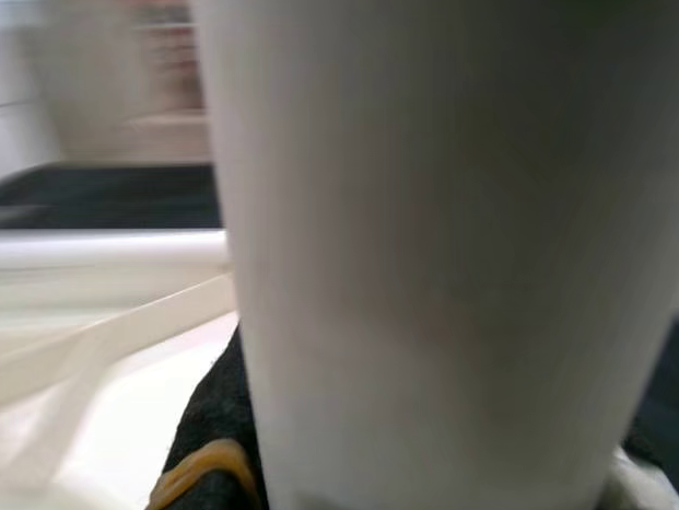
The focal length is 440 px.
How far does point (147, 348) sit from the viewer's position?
287 mm

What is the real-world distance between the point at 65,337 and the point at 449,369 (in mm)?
296

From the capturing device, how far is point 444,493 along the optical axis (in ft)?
0.206

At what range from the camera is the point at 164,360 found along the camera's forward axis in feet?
0.917

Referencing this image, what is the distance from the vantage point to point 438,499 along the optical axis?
0.208 ft

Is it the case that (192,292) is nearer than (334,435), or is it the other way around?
(334,435)

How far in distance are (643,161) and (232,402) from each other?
0.203 feet

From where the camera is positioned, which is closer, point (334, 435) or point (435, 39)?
point (435, 39)

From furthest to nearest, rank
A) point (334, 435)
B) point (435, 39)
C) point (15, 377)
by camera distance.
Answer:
point (15, 377), point (334, 435), point (435, 39)

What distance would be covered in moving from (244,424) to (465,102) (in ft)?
0.176

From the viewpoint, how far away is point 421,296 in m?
0.051

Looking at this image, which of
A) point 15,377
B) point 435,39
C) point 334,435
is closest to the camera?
point 435,39

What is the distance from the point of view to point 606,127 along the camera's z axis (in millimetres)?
43

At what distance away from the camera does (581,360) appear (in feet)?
0.178

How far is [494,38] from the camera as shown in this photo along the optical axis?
0.131 feet

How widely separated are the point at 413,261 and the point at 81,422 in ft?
0.854

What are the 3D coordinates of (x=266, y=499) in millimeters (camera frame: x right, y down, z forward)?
(-11, 37, 67)

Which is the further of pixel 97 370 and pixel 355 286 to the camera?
pixel 97 370

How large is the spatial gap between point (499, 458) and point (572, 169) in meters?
0.039

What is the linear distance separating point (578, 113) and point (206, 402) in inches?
2.44

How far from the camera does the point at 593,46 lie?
0.131ft

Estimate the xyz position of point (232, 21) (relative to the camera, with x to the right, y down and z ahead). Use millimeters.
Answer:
(-11, -24, 46)

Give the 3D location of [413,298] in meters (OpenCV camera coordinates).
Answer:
(0.008, 0.005, 0.051)
